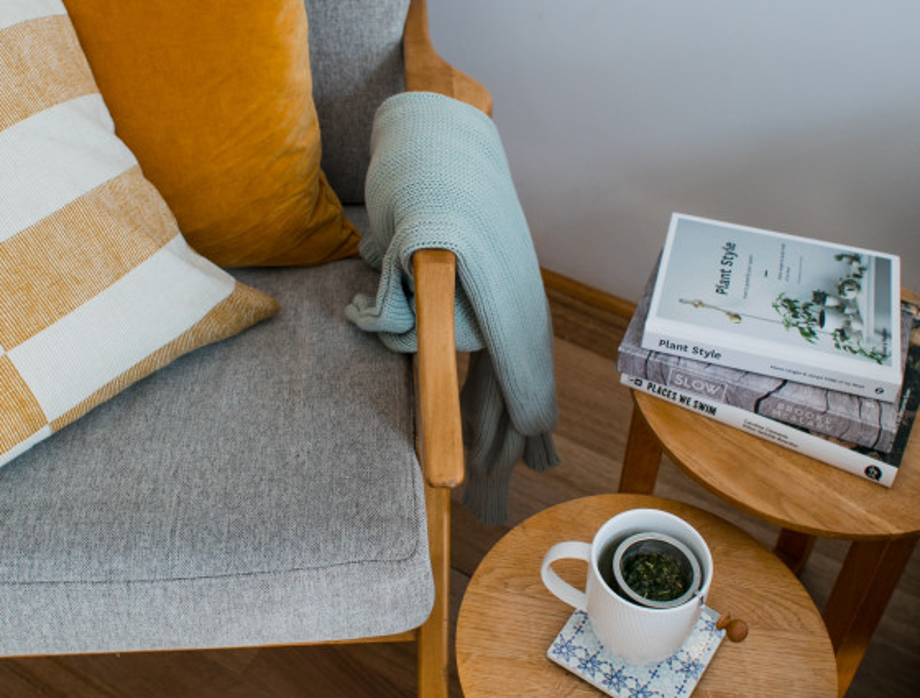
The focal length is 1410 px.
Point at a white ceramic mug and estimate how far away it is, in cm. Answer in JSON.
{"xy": [620, 611], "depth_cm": 109.2}
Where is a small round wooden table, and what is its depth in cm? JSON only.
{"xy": [539, 616], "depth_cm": 119.1}
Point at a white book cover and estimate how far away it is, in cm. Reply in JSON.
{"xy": [777, 306], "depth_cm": 132.5}
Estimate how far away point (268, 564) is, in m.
1.247
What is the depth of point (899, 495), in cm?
125.2
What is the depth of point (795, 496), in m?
1.253
